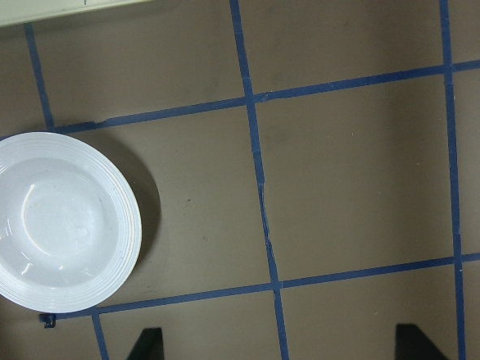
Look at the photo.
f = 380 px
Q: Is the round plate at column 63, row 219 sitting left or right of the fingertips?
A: left
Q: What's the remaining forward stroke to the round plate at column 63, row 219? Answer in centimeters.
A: around 31.8 centimeters
